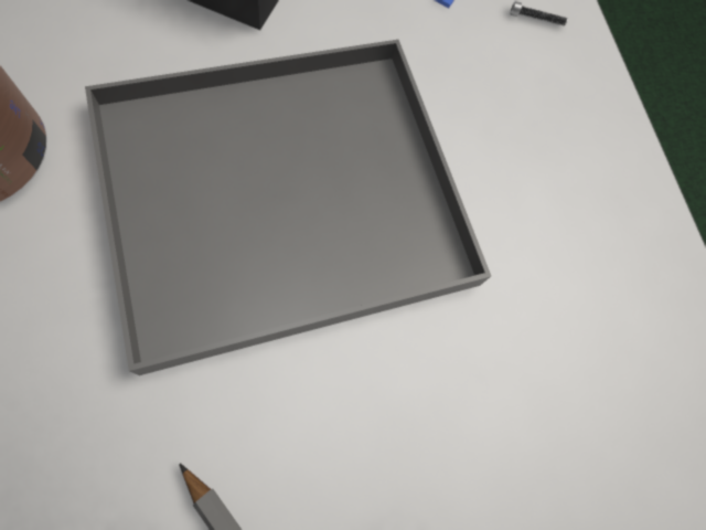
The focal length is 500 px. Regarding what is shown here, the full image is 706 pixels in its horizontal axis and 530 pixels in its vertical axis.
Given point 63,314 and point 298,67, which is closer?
point 63,314

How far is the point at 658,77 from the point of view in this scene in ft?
3.885

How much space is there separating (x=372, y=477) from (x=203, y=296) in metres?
0.106

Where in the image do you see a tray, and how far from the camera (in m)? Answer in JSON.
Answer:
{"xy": [274, 201], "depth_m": 0.242}

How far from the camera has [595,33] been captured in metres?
0.308

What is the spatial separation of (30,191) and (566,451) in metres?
0.271

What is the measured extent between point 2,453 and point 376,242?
0.177m

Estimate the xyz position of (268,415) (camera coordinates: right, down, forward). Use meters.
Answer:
(-0.036, 0.064, 0.212)

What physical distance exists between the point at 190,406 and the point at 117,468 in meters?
0.035

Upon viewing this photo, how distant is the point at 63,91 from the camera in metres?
0.253

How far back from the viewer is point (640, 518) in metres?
0.216

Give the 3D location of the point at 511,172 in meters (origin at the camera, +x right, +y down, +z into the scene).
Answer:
(0.084, -0.049, 0.267)

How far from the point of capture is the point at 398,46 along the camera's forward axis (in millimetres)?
268

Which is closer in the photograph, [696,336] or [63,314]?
[63,314]

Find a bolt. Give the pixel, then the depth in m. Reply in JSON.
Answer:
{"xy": [536, 13], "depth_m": 0.301}

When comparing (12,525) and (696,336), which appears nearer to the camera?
(12,525)

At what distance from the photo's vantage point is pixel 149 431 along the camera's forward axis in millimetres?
205

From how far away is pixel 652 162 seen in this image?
0.919 feet

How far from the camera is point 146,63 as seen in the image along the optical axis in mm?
264
